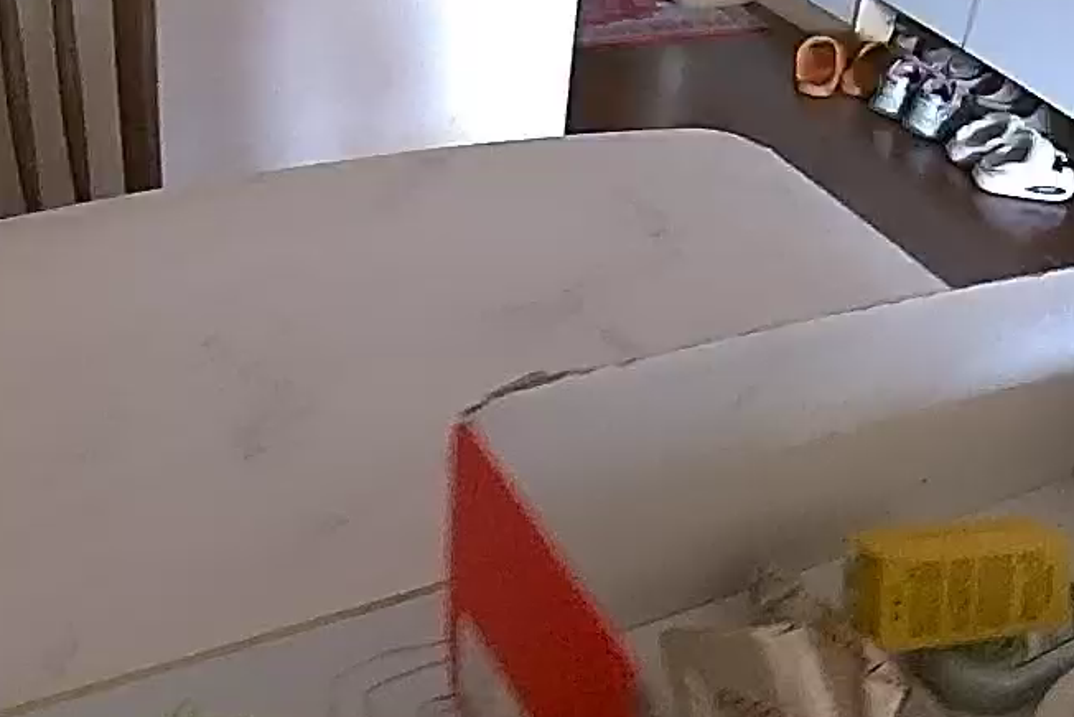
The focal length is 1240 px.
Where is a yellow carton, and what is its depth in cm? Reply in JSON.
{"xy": [971, 579], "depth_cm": 36.9}
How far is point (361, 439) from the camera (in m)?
0.464
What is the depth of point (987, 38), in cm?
231.8
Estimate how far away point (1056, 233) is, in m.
2.238
